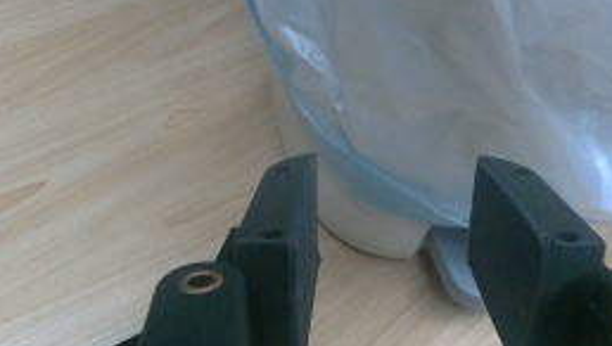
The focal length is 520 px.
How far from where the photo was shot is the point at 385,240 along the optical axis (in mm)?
222

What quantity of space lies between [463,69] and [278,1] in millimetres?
63

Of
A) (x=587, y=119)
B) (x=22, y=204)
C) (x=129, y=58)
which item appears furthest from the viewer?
(x=129, y=58)

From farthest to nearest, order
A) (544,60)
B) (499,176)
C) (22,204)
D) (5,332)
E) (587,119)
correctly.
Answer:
(22,204)
(5,332)
(587,119)
(544,60)
(499,176)

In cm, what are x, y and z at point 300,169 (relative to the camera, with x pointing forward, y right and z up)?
(10.0, -0.1, 0.1)

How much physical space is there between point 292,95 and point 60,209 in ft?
0.429

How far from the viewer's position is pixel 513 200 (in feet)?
0.278

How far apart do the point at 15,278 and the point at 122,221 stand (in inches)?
1.84

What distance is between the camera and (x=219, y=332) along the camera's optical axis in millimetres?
62

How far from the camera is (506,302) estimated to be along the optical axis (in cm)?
8.6

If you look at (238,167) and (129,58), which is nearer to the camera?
(238,167)

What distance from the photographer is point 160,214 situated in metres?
0.246

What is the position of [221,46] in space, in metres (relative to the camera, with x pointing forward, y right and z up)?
(0.326, -0.051, 0.079)

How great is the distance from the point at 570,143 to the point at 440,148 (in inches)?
1.51

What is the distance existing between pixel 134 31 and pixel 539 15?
0.905 feet

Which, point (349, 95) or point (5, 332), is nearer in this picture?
point (349, 95)

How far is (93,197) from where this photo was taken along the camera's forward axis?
0.816ft

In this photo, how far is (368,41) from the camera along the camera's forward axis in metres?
0.138

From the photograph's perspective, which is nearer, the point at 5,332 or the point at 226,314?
the point at 226,314

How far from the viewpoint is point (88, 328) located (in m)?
0.210

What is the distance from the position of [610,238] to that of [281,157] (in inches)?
7.02

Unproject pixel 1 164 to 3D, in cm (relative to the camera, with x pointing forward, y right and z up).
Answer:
(25.7, -14.4, 0.4)

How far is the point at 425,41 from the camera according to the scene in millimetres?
128
